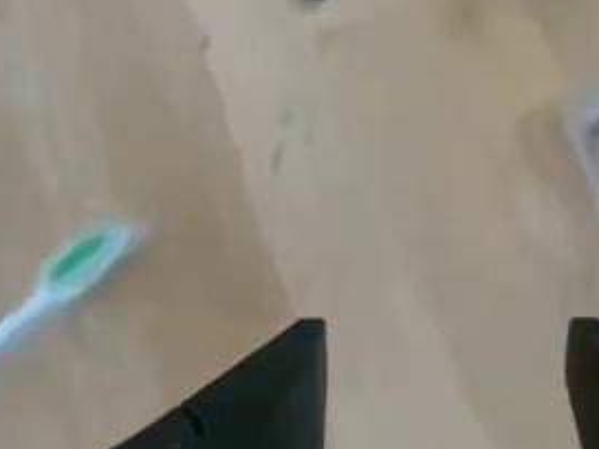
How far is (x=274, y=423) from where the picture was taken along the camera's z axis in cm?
7.4

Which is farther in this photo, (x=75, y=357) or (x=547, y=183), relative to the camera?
(x=547, y=183)

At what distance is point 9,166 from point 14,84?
0.04 metres

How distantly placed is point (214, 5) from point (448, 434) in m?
0.20

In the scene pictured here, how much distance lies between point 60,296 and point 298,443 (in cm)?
18.1

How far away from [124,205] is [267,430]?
208 millimetres

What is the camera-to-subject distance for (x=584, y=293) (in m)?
0.25

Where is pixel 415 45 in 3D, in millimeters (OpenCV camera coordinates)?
(49, -76, 298)

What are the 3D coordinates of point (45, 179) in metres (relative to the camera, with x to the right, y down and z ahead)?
(-0.093, -0.017, 0.276)

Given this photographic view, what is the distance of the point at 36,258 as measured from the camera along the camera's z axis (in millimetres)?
262

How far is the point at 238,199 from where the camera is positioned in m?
0.27

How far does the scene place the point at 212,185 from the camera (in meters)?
0.27

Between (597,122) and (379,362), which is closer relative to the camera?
(379,362)

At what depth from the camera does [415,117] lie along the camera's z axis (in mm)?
282

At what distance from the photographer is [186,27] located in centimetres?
30.7

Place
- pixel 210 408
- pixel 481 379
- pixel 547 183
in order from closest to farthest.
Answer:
pixel 210 408
pixel 481 379
pixel 547 183

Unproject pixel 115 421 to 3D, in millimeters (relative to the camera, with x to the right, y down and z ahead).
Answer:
(-58, 63, 235)

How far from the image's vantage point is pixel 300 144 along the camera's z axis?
0.28 m

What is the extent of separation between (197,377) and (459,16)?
186mm

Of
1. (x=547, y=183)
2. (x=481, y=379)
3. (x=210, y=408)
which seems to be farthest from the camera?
(x=547, y=183)

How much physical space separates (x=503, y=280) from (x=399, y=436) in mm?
67

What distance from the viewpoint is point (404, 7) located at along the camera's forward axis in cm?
30.8

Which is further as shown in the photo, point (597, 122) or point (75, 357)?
point (597, 122)
